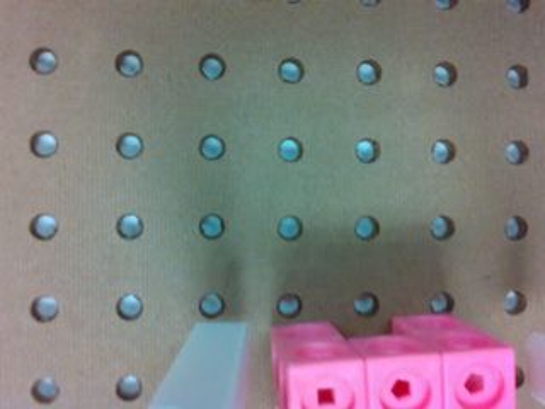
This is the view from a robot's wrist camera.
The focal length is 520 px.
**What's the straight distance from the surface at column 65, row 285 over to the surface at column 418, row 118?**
124 mm

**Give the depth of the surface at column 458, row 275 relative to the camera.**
174 mm

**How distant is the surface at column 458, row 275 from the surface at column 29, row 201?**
138 mm

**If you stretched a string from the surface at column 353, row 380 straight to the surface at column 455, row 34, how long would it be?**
115 mm

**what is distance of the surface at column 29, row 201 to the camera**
160 mm

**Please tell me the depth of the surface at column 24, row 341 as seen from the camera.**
161 mm

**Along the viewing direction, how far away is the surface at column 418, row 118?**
172 mm

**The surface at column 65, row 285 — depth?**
162 mm

